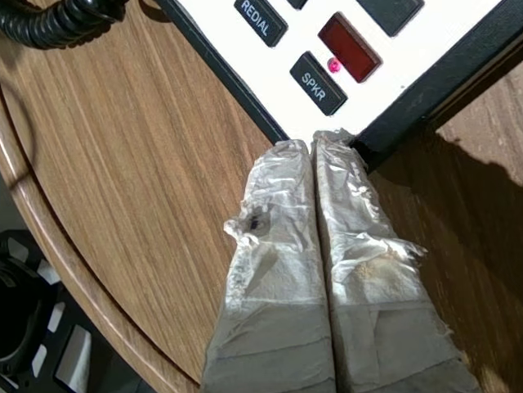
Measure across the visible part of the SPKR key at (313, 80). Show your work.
Real size ≈ 1.5 cm
Endpoints: (298, 61), (338, 109)
Size in the image = √((338 − 298)² + (109 − 61)²) = 62 px
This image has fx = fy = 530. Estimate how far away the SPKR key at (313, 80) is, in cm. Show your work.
Depth = focal length × real size / size in the image = 530 × 1.5 / 62 = 12.8 cm
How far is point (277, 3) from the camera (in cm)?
12.7
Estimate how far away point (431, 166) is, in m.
0.152
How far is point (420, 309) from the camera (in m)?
0.082
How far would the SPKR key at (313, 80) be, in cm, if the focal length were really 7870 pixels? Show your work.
Depth = focal length × real size / size in the image = 7870 × 1.5 / 62 = 190.4 cm
